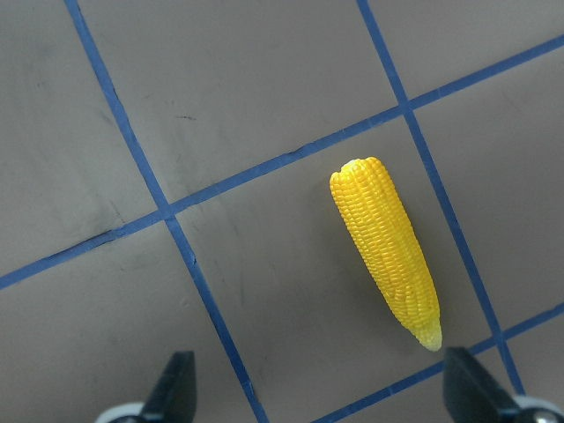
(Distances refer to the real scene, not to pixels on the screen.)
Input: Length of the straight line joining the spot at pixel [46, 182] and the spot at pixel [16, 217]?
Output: ~4.0 centimeters
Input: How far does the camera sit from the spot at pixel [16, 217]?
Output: I'd estimate 35.8 centimeters.
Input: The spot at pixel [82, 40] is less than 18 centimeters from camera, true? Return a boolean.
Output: False
